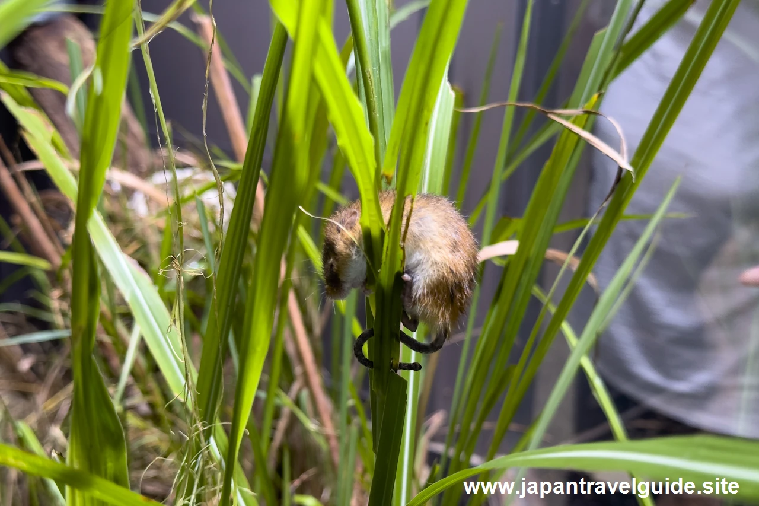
<question>Tell me which of the harvest mouse at 422,272 and point 275,211 sits nearer to the lens. Answer in JSON.</question>
<answer>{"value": "point 275,211"}</answer>
<question>how far apart the harvest mouse at 422,272 and point 271,255
Use inches. Answer in JSON.</question>
<answer>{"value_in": 1.8}</answer>
<question>What's the distance from my viewpoint to point 271,255 in inches? Answer in JSON.</question>
<answer>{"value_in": 4.7}</answer>
<question>How far into the scene is point 100,121, counting from the camera in inches? Answer in JSON.</question>
<answer>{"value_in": 4.4}</answer>
<question>I need the actual distance from point 100,121 to point 424,55, not the on-screen one. Use inches. Answer in JSON.</question>
<answer>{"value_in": 3.2}</answer>
